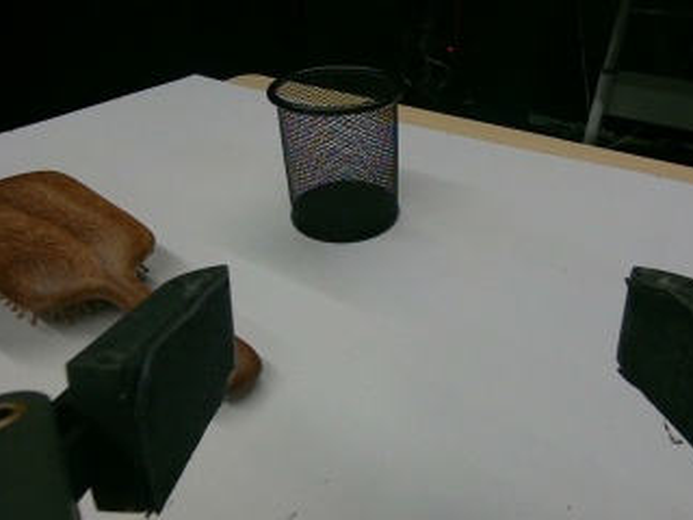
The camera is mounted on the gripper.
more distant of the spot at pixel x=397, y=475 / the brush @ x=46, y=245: the brush @ x=46, y=245
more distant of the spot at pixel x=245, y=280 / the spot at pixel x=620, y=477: the spot at pixel x=245, y=280
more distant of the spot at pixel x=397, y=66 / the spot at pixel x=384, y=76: the spot at pixel x=397, y=66
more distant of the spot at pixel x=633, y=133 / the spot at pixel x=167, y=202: the spot at pixel x=633, y=133
